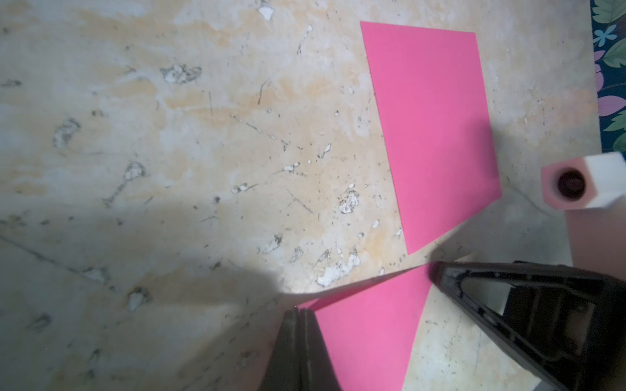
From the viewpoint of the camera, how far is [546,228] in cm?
26.4

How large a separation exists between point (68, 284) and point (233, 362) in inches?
2.68

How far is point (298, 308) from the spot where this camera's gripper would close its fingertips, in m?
0.017

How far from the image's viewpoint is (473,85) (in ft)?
0.652

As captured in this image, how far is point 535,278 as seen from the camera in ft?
0.443

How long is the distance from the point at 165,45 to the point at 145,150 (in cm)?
4.2

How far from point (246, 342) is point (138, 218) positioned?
0.224ft

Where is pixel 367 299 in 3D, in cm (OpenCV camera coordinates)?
(3.9, 5.7, 12.9)

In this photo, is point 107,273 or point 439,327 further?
point 439,327

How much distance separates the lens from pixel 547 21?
29.2cm

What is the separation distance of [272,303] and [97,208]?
0.079 metres

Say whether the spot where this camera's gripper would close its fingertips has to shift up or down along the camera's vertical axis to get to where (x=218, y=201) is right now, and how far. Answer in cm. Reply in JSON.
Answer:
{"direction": "up", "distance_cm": 4.9}

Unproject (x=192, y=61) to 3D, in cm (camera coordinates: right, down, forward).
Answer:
(-4.7, -5.5, 9.4)

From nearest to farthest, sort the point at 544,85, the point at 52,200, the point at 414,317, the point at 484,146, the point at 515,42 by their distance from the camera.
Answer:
the point at 52,200
the point at 414,317
the point at 484,146
the point at 515,42
the point at 544,85

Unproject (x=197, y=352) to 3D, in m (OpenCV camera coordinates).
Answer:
(-0.044, 0.061, 0.090)

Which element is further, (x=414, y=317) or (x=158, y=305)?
(x=414, y=317)

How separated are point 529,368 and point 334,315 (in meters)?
0.124

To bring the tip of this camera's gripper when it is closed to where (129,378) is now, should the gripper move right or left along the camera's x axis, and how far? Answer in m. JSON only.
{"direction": "left", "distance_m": 0.064}

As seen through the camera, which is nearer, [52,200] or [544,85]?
[52,200]

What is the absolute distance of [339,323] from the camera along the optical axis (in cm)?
11.8

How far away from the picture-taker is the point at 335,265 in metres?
0.123

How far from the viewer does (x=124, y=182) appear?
3.22 inches

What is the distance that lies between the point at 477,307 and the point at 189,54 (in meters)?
0.212

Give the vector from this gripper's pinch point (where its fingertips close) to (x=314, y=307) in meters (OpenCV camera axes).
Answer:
(0.006, 0.004, 0.019)

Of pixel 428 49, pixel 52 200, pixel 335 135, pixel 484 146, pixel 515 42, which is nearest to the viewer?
pixel 52 200

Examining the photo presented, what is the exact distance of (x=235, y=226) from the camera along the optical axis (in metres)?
0.100

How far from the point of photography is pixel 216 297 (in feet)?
0.311
